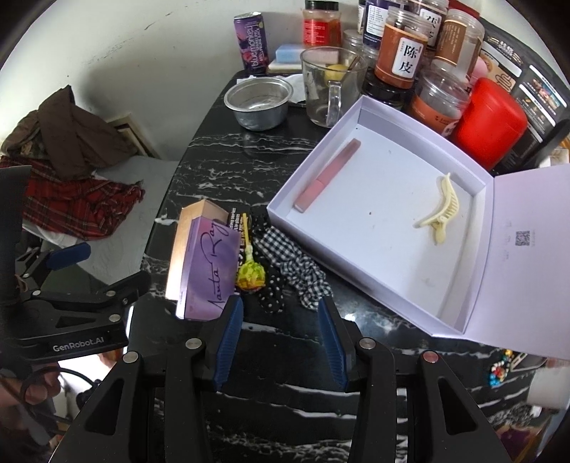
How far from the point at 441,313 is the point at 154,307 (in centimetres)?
33.6

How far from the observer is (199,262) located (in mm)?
175

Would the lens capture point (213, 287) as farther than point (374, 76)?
No

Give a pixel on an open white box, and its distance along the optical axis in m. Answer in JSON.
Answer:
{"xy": [377, 220], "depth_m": 0.233}

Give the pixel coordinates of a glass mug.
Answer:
[328,85]

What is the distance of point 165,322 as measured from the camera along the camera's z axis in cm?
21.9

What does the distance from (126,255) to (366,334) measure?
0.68 metres

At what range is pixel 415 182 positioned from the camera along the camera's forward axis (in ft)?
0.81

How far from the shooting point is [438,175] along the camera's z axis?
0.25 meters

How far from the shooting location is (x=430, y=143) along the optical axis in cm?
22.7

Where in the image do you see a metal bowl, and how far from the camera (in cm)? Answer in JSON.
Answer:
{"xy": [258, 102], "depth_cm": 30.6}

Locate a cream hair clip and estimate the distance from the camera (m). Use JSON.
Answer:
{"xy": [442, 210], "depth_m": 0.211}

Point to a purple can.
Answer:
(251, 43)

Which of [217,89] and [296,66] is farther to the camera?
[217,89]

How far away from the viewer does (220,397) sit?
188 millimetres

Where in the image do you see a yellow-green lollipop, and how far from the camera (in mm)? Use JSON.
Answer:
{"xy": [251, 272], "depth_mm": 194}

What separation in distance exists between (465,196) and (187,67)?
2.119 feet

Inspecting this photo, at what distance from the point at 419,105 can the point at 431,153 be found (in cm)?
7.3

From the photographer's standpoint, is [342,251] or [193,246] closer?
[193,246]

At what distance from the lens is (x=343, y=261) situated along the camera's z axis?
0.18 m

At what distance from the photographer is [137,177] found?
2.109ft

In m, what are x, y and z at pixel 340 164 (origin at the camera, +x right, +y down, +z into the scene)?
(0.074, -0.098, 0.255)

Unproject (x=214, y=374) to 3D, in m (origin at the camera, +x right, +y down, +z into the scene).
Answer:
(-0.023, 0.045, 0.063)
